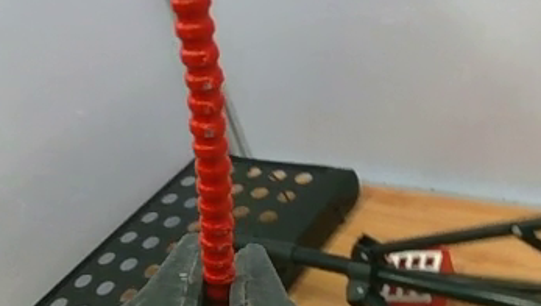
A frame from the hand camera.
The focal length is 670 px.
How far into the scene is the spot at pixel x=290, y=170, counting from the camera? Tell me briefly.
Roughly 91.7 cm from the viewpoint.

What is the distance between the camera and the spot at pixel x=342, y=25? Tell me briefly.
83.4 cm.

what depth is the spot at pixel x=279, y=49 at
Tell me briefly.
About 92.2 cm from the camera.

